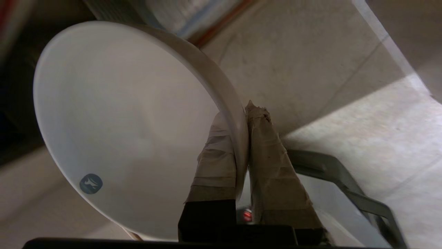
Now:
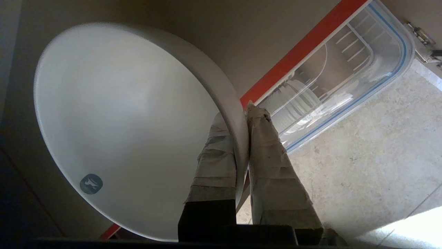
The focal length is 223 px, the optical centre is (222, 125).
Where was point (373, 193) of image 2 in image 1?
[288, 102]
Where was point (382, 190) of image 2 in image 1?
[295, 98]
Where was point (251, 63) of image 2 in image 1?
out of view
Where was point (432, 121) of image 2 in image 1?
[340, 30]
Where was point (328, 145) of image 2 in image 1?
[254, 54]
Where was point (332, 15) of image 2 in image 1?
out of view
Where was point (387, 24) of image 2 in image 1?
out of view
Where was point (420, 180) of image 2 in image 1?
[325, 87]
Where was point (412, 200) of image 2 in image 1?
[316, 106]
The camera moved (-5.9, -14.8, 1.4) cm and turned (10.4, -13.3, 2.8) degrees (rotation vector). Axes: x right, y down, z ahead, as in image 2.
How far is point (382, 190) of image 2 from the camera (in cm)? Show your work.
Same point in image 1: (295, 98)
Lens distortion: small
With the camera's turn undone = (295, 98) rotated by (-10.4, 13.3, -2.8) degrees = (357, 133)
Shift in y = 133 − 190 = -57 px
Pixels from centre = 133 − 125 = 8 px
Depth = (focal length × move down − pixels from centre × move ahead) ÷ shift = (223 × (-14.8) − 8 × 1.4) ÷ (-57) = (-3300.4 − 11.2) ÷ (-57) = -3311.6 ÷ (-57) = 58.1 cm
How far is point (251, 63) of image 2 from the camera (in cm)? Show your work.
Same point in image 1: out of view, so can't triangulate
Depth ≈ 14.8 cm
